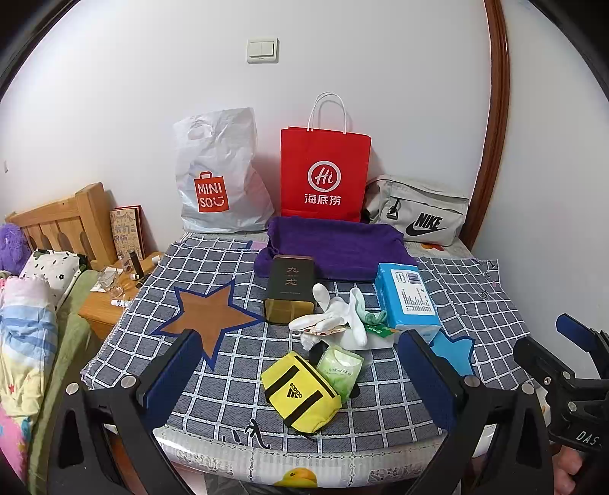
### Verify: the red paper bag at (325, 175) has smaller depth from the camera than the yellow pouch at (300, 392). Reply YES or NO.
NO.

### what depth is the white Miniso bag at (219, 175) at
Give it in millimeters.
482

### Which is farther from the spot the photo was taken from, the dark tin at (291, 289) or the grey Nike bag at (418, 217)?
grey Nike bag

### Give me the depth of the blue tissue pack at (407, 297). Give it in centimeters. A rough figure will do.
37

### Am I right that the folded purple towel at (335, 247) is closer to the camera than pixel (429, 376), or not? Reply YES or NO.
NO.

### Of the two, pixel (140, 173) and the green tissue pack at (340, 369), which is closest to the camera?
green tissue pack at (340, 369)

